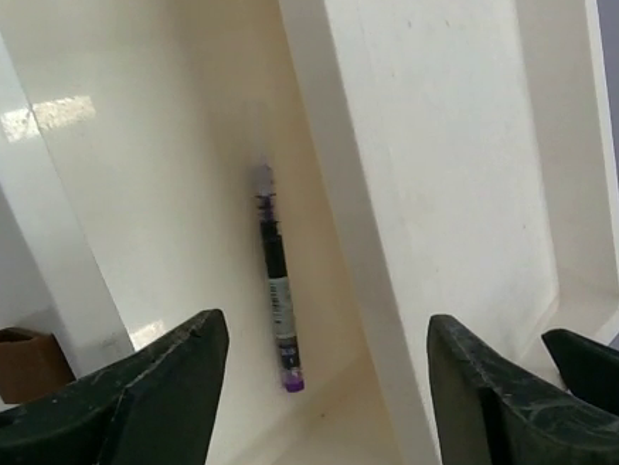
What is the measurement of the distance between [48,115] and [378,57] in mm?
122

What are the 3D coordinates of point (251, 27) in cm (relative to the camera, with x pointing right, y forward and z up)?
(-2.6, 26.2, 9.4)

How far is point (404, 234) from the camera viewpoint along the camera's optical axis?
0.685ft

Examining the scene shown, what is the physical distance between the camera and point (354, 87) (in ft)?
0.62

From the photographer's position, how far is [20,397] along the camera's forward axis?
16.0 centimetres

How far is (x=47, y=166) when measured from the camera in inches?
5.54

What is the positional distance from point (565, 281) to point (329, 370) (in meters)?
0.17

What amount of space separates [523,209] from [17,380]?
10.32 inches

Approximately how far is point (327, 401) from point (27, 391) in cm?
16.5

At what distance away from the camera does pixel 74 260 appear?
0.14m

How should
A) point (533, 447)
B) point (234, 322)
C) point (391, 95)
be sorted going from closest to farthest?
point (533, 447) → point (391, 95) → point (234, 322)

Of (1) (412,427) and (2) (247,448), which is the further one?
(2) (247,448)

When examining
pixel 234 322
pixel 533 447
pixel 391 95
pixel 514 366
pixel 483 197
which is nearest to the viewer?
pixel 533 447

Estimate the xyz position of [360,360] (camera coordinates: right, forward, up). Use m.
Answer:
(0.029, 0.311, -0.073)

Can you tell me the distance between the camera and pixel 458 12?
263 millimetres

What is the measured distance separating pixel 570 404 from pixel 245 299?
0.19 meters

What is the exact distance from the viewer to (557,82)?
31.0cm

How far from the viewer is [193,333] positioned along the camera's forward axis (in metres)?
0.12

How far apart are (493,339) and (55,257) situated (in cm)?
21.7

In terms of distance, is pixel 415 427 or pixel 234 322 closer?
pixel 415 427

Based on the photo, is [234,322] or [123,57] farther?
[234,322]

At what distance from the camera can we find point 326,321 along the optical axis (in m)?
0.29

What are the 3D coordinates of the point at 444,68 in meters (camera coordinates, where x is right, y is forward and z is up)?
(0.061, 0.251, 0.074)
